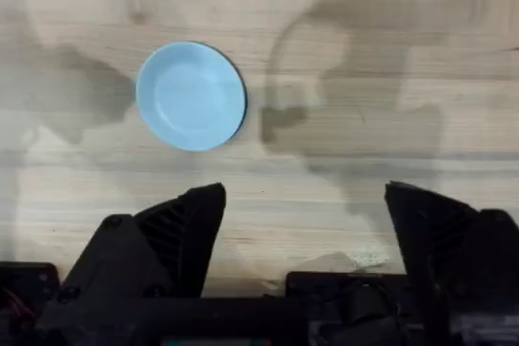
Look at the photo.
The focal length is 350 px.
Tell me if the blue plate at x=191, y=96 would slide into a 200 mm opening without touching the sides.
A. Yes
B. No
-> A
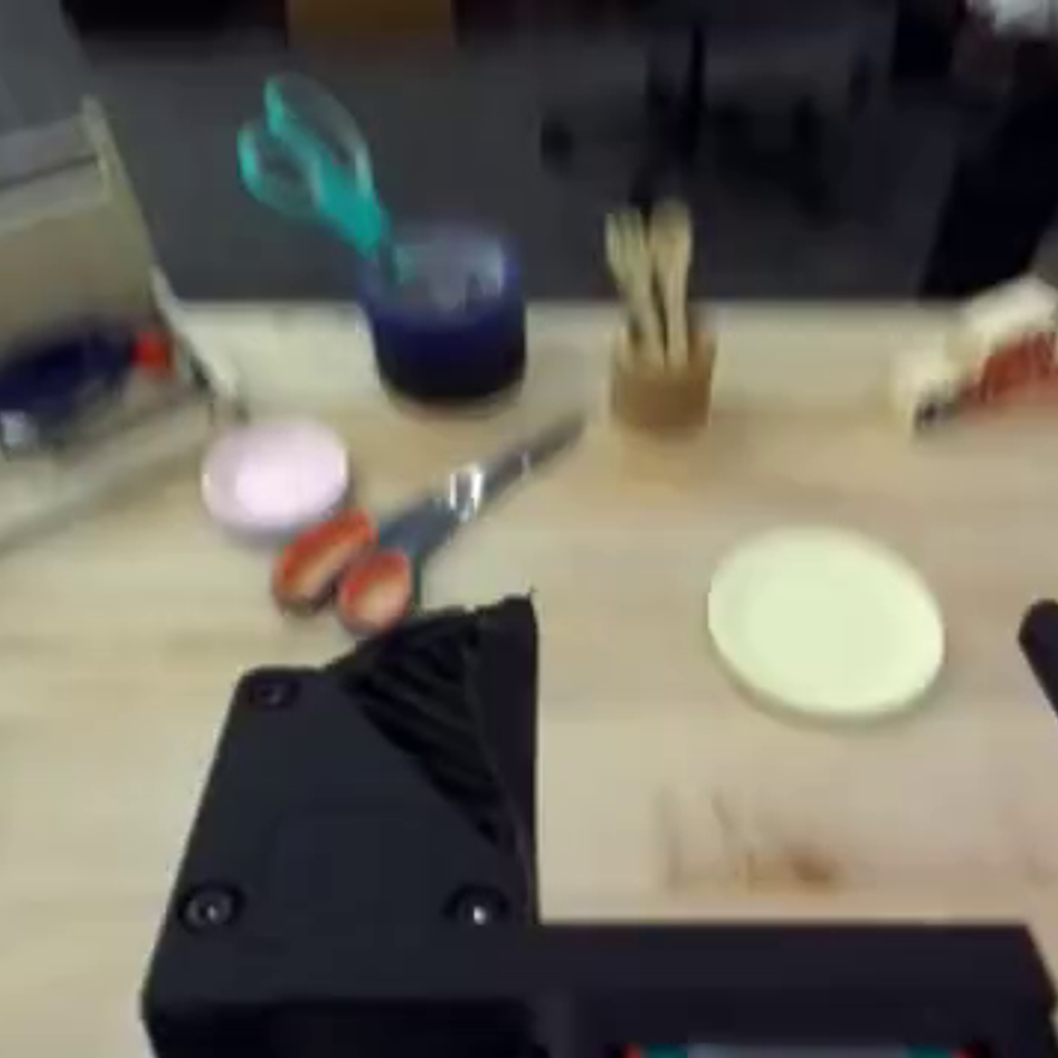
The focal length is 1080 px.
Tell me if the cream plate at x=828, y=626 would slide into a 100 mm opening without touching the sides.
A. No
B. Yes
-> A
